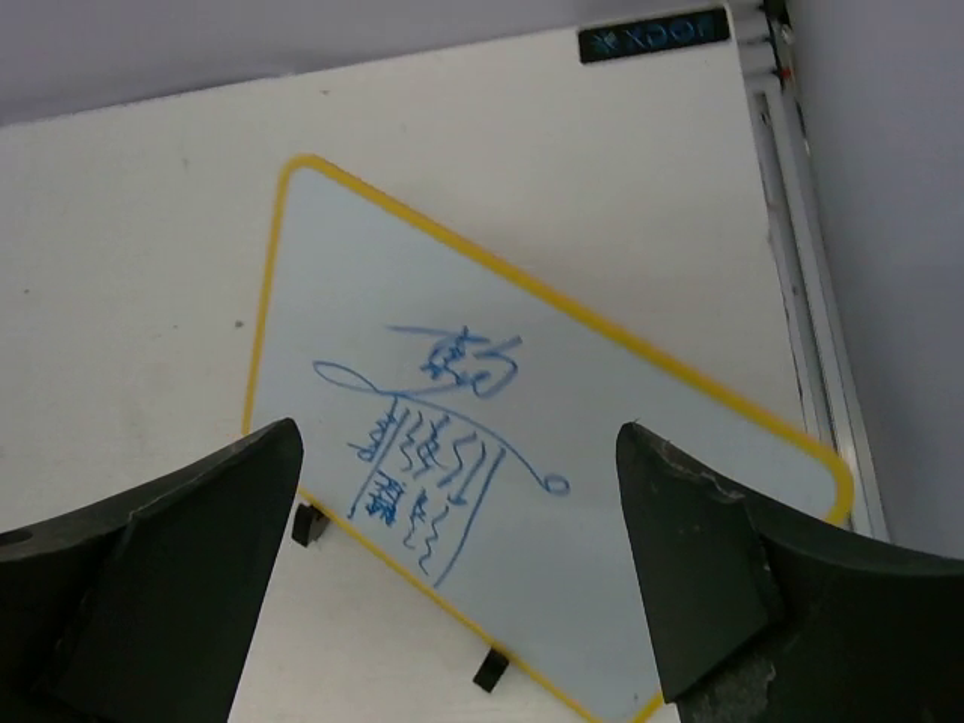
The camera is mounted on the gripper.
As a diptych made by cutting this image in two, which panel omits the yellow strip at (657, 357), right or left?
Left.
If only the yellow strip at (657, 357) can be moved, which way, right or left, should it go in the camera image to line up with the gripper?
Left.
